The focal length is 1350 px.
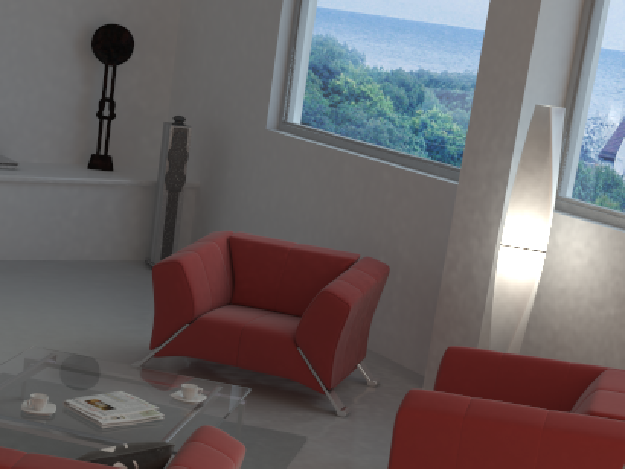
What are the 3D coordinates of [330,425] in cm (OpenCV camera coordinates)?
(9, 102, 717)

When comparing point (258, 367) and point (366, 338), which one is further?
point (366, 338)

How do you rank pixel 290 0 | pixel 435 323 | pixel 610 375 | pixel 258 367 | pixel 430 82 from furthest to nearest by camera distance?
pixel 290 0 > pixel 430 82 > pixel 435 323 > pixel 258 367 > pixel 610 375

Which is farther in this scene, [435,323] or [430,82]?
[430,82]

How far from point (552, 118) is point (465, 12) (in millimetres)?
1554

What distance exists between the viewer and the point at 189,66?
429 inches

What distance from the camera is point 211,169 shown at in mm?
10599

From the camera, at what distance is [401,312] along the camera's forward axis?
8623 millimetres

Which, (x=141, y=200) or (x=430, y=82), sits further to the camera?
(x=141, y=200)

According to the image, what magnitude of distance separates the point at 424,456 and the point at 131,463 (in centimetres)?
161

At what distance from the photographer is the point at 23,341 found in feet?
25.9

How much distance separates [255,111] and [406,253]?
6.79 feet

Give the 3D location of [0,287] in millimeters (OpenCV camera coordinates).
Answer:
(-2141, 354, 9161)

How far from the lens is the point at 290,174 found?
9692mm

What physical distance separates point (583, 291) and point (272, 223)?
121 inches

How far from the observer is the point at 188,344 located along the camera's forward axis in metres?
7.51

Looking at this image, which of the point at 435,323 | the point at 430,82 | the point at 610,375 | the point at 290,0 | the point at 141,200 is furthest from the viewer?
the point at 141,200

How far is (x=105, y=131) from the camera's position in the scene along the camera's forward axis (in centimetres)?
1090

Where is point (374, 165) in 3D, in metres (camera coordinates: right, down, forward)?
(0.39, -0.44, 8.89)

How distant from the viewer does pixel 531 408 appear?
17.9 feet

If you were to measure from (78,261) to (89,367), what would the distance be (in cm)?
385

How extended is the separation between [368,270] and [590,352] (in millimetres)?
1340

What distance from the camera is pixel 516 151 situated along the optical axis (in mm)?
7556
